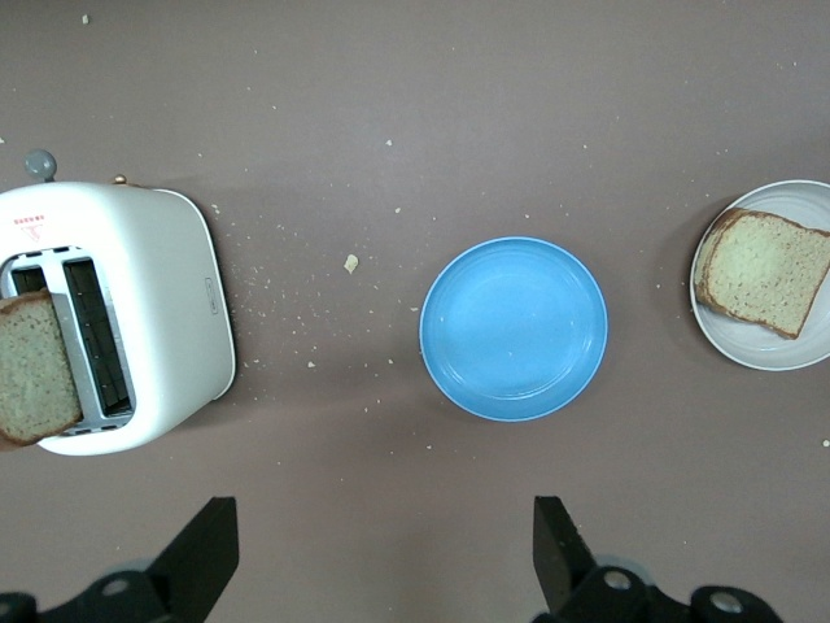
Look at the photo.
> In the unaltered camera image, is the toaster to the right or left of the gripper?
Left.
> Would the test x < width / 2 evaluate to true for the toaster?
Yes.
